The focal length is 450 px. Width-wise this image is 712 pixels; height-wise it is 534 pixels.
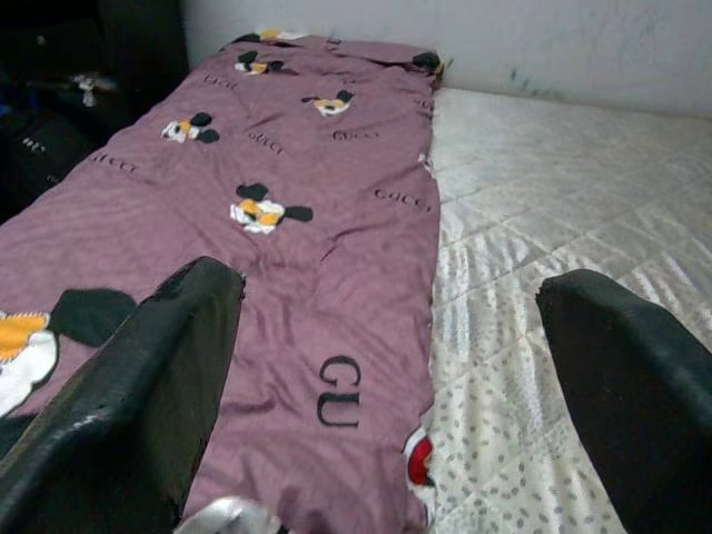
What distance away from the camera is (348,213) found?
0.721m

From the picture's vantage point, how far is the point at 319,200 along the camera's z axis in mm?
748

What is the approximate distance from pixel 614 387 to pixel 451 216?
71.9 cm

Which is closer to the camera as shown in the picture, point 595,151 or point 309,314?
point 309,314

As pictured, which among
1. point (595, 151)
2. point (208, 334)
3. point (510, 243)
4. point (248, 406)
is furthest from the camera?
point (595, 151)

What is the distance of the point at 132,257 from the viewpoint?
0.607 m

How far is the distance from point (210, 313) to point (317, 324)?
45.4 centimetres

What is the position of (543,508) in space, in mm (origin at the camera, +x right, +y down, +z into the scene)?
(165, 219, 408)

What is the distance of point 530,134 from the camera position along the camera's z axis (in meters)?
1.107

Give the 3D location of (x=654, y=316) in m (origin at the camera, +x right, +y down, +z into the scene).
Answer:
(0.047, 0.008, 0.072)

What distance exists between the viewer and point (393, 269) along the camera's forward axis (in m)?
0.610

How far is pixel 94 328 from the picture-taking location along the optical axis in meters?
0.504

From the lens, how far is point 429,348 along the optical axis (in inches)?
20.25

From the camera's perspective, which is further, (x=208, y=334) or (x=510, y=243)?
(x=510, y=243)

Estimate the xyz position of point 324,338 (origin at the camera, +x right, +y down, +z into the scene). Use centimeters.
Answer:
(-3.7, 8.5, 51.0)

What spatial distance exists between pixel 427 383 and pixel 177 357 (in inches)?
16.83

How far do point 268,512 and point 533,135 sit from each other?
3.478 ft

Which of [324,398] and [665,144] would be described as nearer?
[324,398]

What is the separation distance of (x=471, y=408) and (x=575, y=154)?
30.72 inches

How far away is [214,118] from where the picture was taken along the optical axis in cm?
96.5

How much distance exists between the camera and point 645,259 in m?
0.730

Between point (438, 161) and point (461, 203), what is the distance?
162 millimetres

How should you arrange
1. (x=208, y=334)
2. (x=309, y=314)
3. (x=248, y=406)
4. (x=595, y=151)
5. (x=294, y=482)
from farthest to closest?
(x=595, y=151) > (x=309, y=314) > (x=248, y=406) > (x=294, y=482) > (x=208, y=334)
